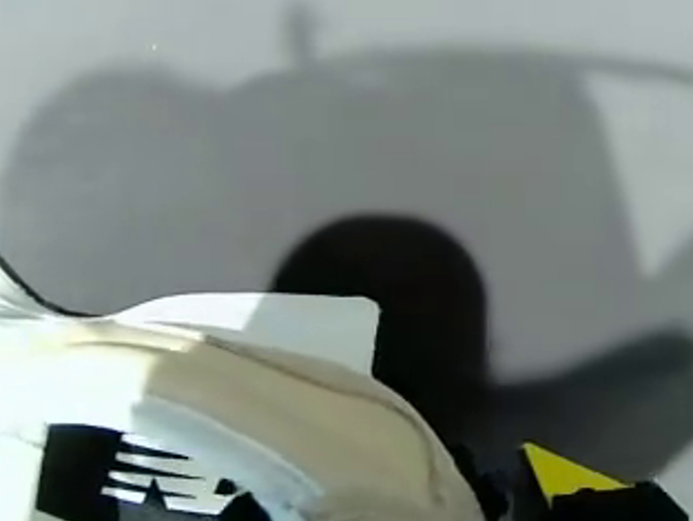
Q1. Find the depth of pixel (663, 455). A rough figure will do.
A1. 15 centimetres

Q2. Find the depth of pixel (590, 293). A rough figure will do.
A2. 15 centimetres

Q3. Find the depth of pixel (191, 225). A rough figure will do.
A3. 15 centimetres

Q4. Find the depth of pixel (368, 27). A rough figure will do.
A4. 15 centimetres

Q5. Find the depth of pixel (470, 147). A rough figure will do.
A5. 15 centimetres

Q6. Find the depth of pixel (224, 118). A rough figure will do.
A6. 15 centimetres

